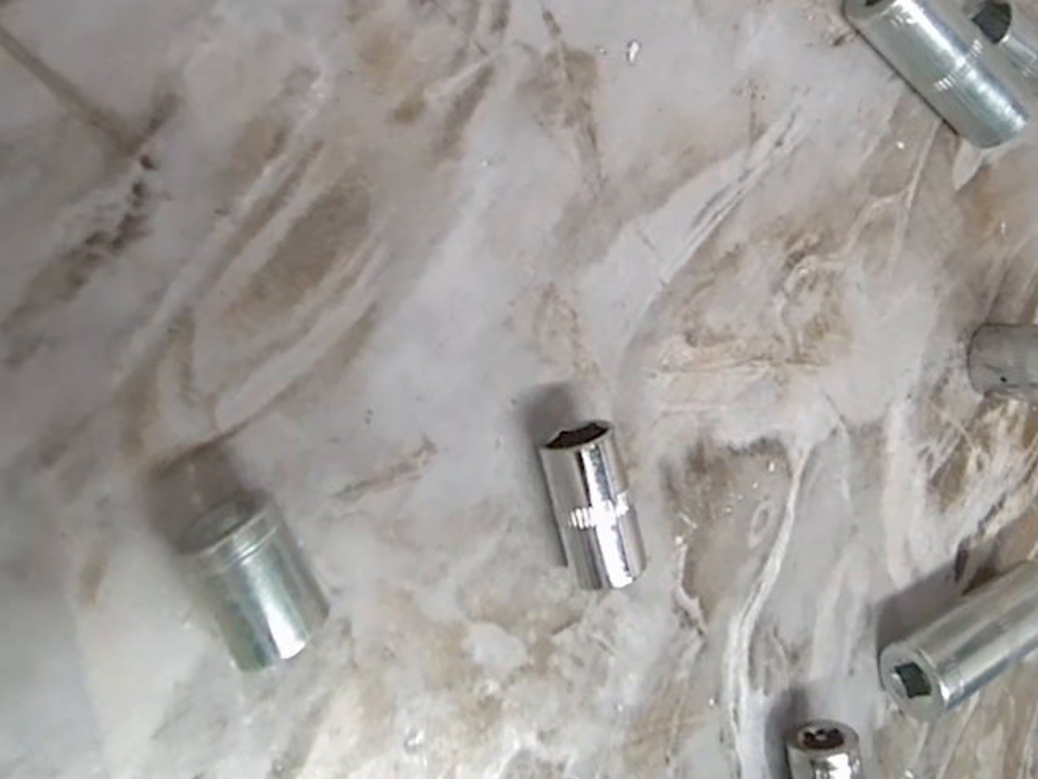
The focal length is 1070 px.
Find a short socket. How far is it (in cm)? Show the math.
Location: (575, 459)
Edge pixels: (570, 429), (617, 589)
Size in pixels = √((617 − 570)² + (589 − 429)²) = 167 px
Physical size ≈ 2.8 cm
Distance = focal length × physical size ÷ size in pixels = 1070 × 2.8 ÷ 167 = 17.9 cm
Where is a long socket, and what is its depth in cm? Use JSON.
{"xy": [1010, 617], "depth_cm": 23.8}
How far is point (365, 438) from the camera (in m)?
0.172
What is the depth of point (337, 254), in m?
0.169
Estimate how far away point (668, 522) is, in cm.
20.5
